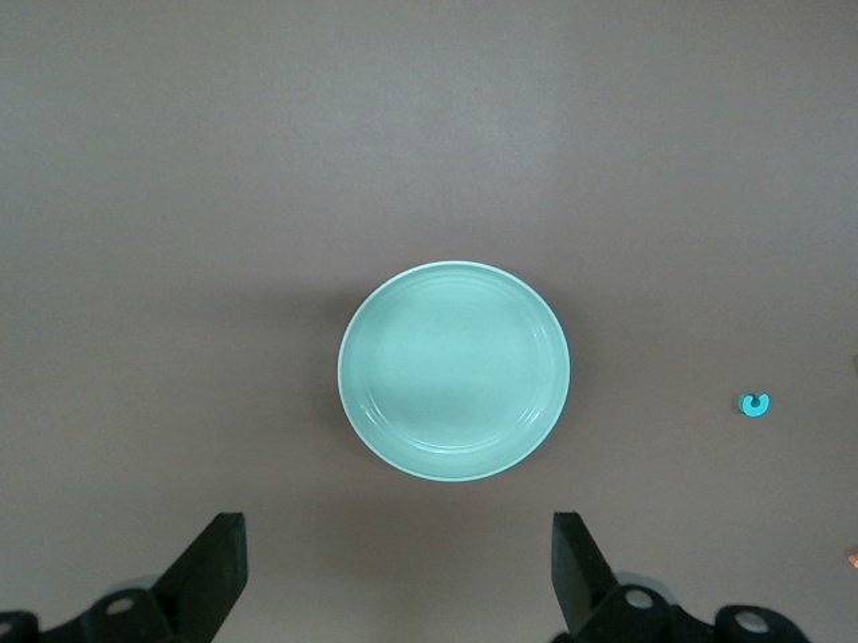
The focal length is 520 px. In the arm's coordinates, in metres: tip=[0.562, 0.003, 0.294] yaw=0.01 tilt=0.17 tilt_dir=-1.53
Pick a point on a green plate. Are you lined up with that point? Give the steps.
Green plate: pixel (453, 374)
Going straight down, the gripper lands at: (418, 311)
Offset right in the picture ≈ 0.029 m
Offset up in the picture ≈ -0.059 m
Picture right, in the arm's axes = (cos(yaw), sin(yaw)) = (cos(0.01), sin(0.01)) = (1.000, 0.010)
Picture up, in the arm's axes = (-sin(yaw), cos(yaw)) = (-0.010, 1.000)
Move = offset right × picture right + offset up × picture up = 0.029 × (1.000, 0.010) + (-0.059) × (-0.010, 1.000) = (0.030, -0.059) m
Goal = tip + move = (0.562, 0.003) + (0.030, -0.059) = (0.592, -0.056) m
Distance to move = √(0.030² + (-0.059)²) = 0.066 m
Lined up (within 0.02 m)? 0.066 ≥ 0.02, so no
